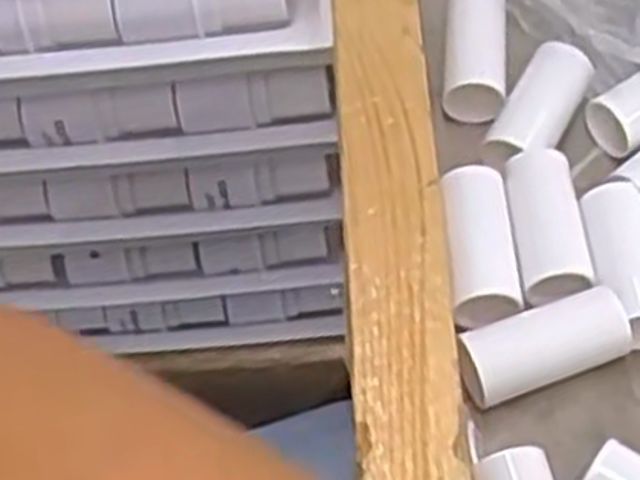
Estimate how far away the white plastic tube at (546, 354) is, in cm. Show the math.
Endpoints: (464, 377), (628, 316)
Real span ≈ 4.9 cm
Span in pixels = √((628 − 464)² + (377 − 316)²) = 175 px
Focal length ≈ 1110 px
Distance from the camera = focal length × real span / span in pixels = 1110 × 4.9 / 175 = 31.1 cm
